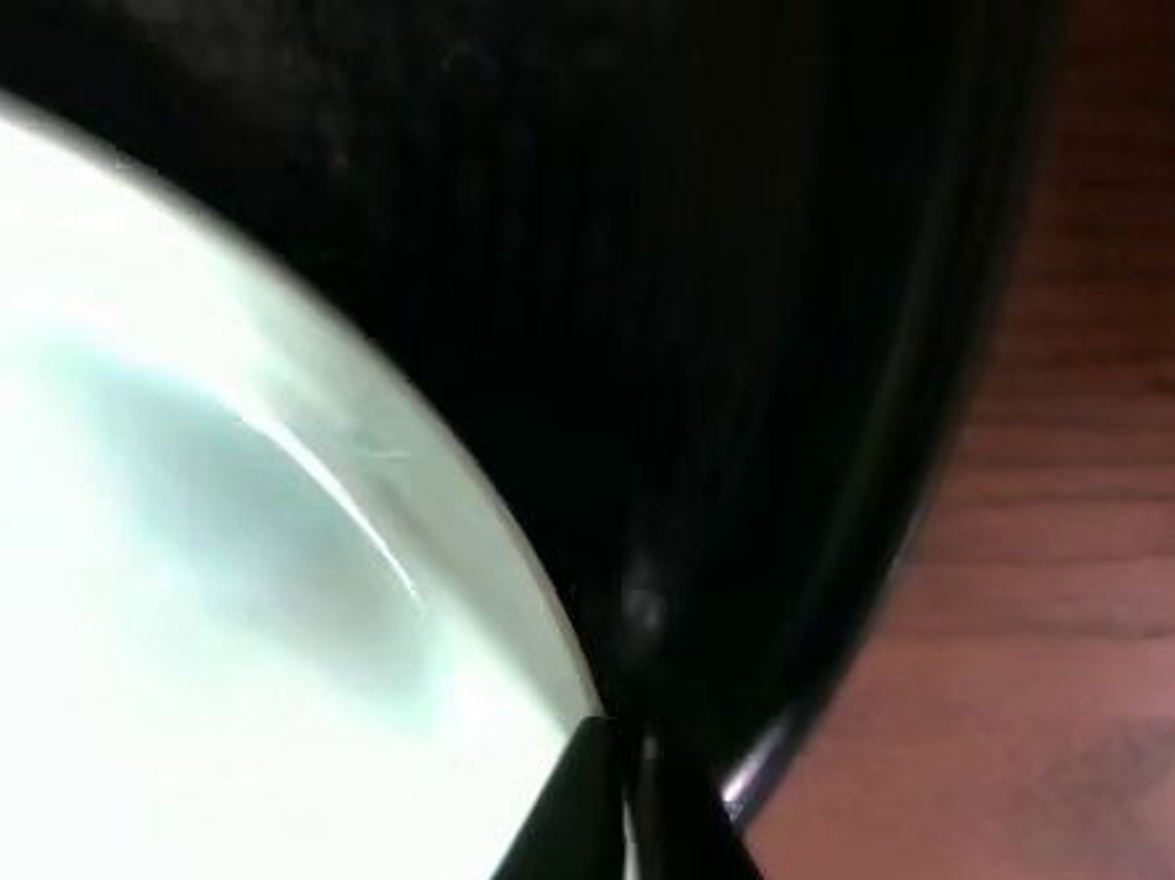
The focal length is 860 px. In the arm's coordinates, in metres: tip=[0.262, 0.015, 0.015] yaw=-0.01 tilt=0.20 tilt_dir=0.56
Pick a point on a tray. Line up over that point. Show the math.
Tray: pixel (781, 314)
Going straight down, the gripper lands at: (591, 701)
Error right in the image ≈ 0.025 m
Error up in the image ≈ 0.048 m
Image right, in the arm's axes = (cos(yaw), sin(yaw)) = (cos(-0.01), sin(-0.01)) = (1.000, -0.010)
Image up, in the arm's axes = (-sin(yaw), cos(yaw)) = (0.010, 1.000)
Move = error right · image right + error up · image up = 0.025 · (1.000, -0.010) + 0.048 · (0.010, 1.000) = (0.025, 0.048) m
Goal = tip + move = (0.262, 0.015) + (0.025, 0.048) = (0.287, 0.063) m
Length of the move = √(0.025² + 0.048²) = 0.054 m
Lined up already (within 0.02 m)? 0.054 ≥ 0.02, so no
